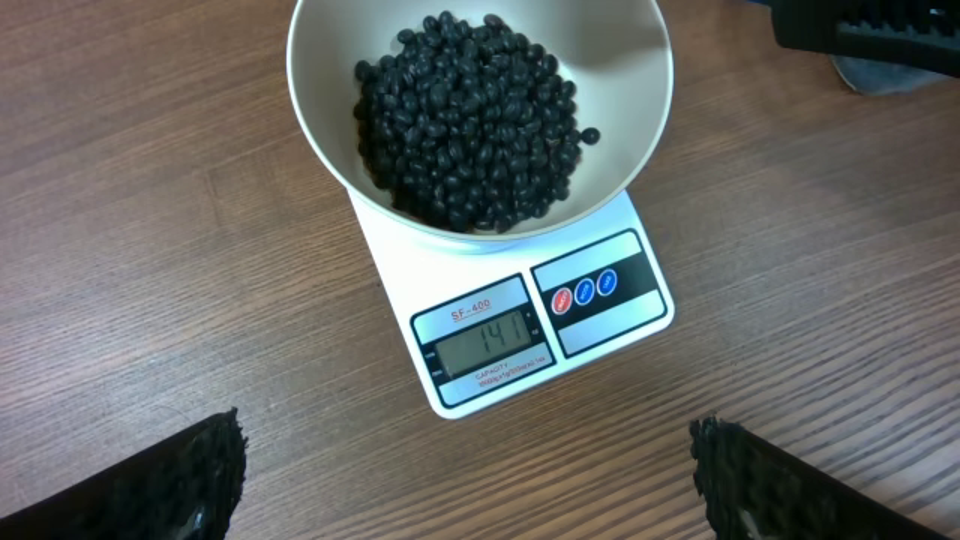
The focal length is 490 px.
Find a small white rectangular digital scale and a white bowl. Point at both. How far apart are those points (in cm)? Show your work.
Small white rectangular digital scale: pixel (515, 314), depth ≈ 27.4 cm
White bowl: pixel (605, 35), depth ≈ 25.1 cm
Gap in the image plane ≈ 15.4 cm
Depth gap = 27.4 − 25.1 = 2.3 cm
Straight-line distance = √(gap in the image plane² + depth gap²) = √(15.4² + 2.3²) = 15.6 cm
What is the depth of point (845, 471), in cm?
29.2
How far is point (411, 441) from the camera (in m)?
0.28
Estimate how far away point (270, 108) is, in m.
0.31
